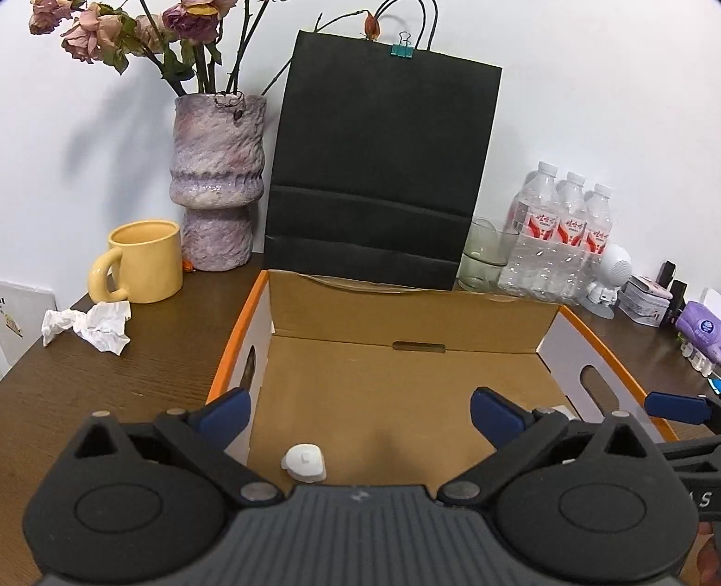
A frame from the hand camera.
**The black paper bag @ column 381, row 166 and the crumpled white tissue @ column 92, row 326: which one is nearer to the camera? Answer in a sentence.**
The crumpled white tissue is the nearer one.

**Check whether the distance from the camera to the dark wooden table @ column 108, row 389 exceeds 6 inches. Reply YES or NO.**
YES.

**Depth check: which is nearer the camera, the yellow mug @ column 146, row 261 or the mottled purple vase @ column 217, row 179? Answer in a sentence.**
The yellow mug is closer to the camera.

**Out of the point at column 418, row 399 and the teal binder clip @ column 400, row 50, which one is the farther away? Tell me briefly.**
Farther: the teal binder clip @ column 400, row 50

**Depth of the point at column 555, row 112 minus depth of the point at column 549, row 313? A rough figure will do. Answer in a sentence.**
That's about 4 inches.

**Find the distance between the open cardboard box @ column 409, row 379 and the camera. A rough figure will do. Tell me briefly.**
Close to 12 inches.

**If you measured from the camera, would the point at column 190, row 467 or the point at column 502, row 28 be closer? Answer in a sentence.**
The point at column 190, row 467 is closer to the camera.

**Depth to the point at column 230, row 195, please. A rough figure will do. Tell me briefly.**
About 16 inches from the camera.

